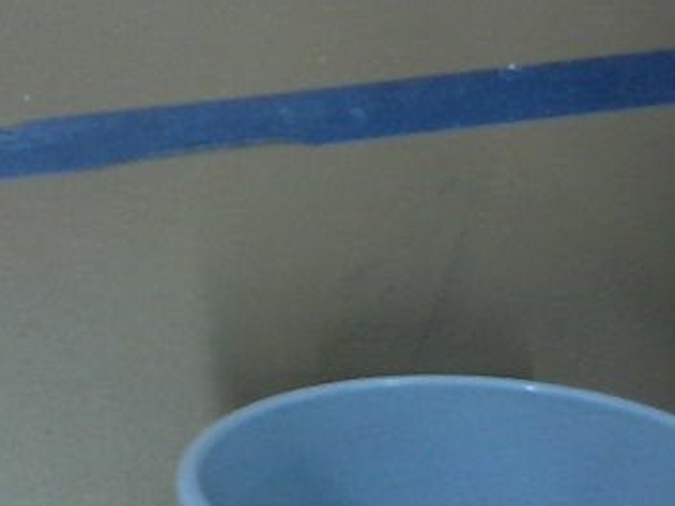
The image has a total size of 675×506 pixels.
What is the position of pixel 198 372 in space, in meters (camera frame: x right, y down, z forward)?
(-0.026, 0.022, 0.166)

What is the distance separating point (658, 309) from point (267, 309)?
0.073m

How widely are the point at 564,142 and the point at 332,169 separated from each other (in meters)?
0.043

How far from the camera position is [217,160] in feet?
0.541

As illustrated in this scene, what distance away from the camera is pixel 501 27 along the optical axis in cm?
16.3

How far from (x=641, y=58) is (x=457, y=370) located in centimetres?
6.7

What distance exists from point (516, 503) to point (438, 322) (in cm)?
3.6

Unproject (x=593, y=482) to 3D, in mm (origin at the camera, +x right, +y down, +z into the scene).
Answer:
(43, 38, 146)

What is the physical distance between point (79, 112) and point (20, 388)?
0.170 feet

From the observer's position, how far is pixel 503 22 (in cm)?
16.3

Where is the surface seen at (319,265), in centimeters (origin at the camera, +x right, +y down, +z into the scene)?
(-0.3, 0.2, 16.5)

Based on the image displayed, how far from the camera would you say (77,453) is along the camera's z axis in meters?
0.167

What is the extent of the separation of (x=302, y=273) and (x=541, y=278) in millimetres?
45

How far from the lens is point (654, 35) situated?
0.162 m

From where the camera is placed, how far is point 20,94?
0.165 m

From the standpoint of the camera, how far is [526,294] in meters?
0.165

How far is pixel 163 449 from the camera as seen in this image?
0.548ft

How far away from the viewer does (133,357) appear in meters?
0.167
